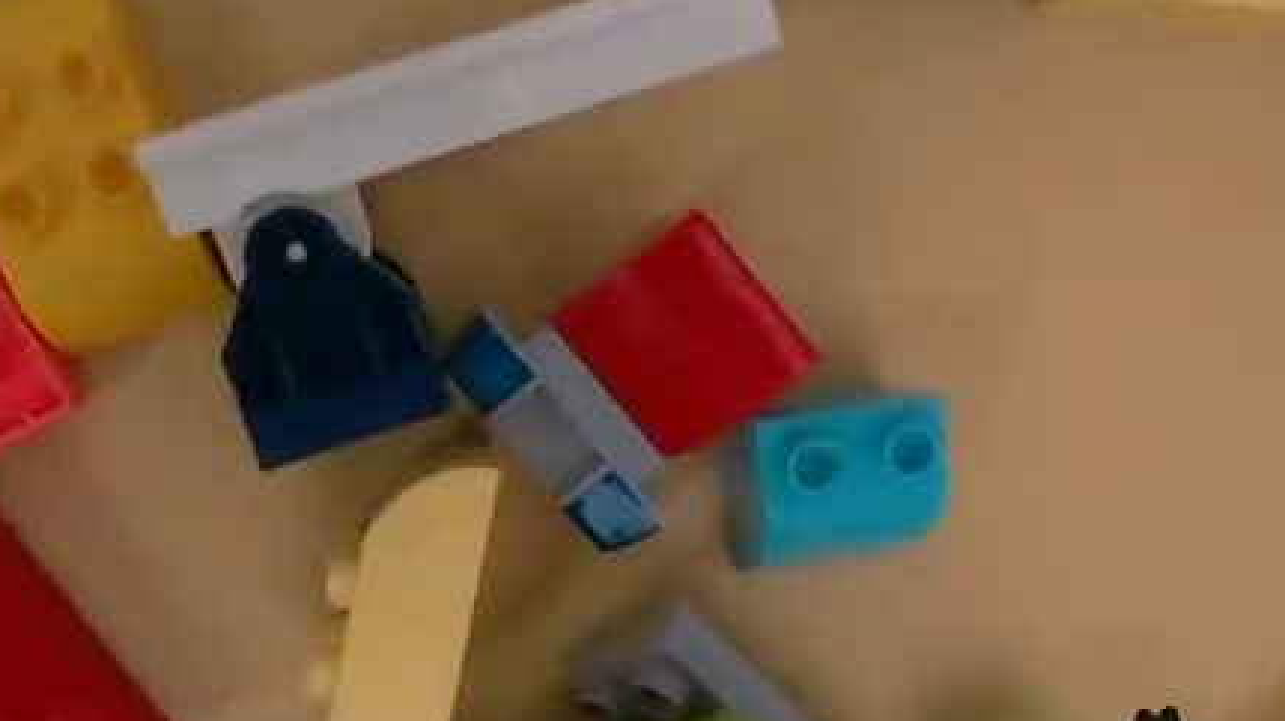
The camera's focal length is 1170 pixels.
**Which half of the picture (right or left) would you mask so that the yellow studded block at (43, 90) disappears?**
left

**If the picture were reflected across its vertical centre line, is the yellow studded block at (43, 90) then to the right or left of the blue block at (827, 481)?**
right

